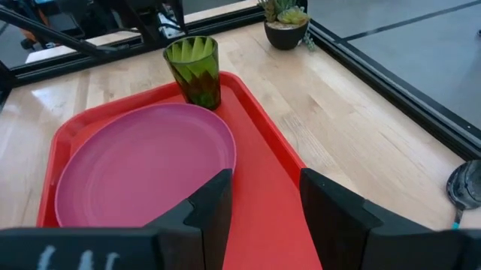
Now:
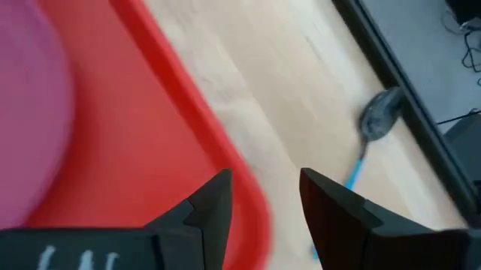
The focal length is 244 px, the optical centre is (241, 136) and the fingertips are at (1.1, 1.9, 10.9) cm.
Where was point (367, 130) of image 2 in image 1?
[456, 196]
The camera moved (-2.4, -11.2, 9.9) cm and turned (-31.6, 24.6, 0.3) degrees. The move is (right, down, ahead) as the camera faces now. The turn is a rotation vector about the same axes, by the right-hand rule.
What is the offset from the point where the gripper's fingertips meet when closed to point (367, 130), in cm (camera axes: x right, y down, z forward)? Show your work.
Same point in image 1: (456, 196)
Lens distortion: small
Corrected for the turn = (456, 196) rotated by (31.6, -24.6, -0.3) degrees = (316, 57)
Disparity in y = 57 - 130 = -73 px
Pixels from centre = 57 - 136 = -79 px
Depth = (focal length * move down - pixels from centre * move ahead) / disparity = (244 * (-11.2) - (-79) * 9.9) / (-73) = (-2732.8 - (-782.1)) / (-73) = -1950.7 / (-73) = 26.7 cm
Right of the camera = (x - centre x) * depth / focal length = (367 - 241) * 26.7 / 244 = 13.8 cm
Down from the camera = (y - centre y) * depth / focal length = (130 - 136) * 26.7 / 244 = -0.7 cm
From the fingertips = (right, down, depth) - fingertips = (13.8, -0.7, 26.7) - (1.1, 1.9, 10.9) = (12.7, -2.6, 15.8) cm
Between the fingers? no
